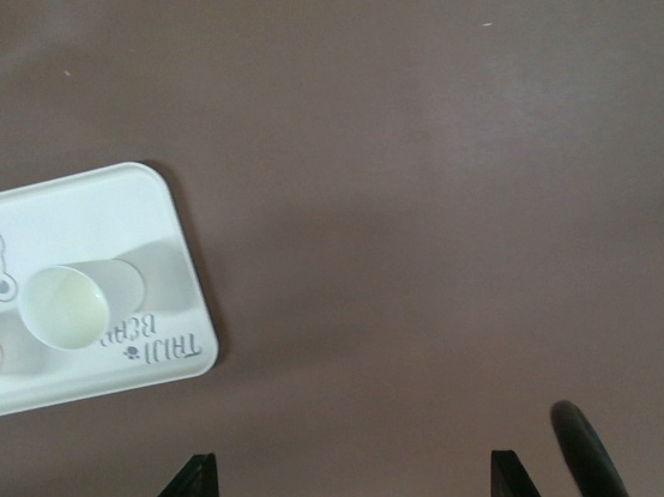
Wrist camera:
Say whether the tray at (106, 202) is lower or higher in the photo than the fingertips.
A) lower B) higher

B)

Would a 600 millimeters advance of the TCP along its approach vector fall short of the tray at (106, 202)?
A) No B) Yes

A)

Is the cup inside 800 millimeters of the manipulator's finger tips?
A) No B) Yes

B)

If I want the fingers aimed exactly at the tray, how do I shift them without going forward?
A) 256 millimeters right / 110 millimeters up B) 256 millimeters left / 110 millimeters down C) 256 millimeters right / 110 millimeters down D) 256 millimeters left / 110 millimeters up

D)

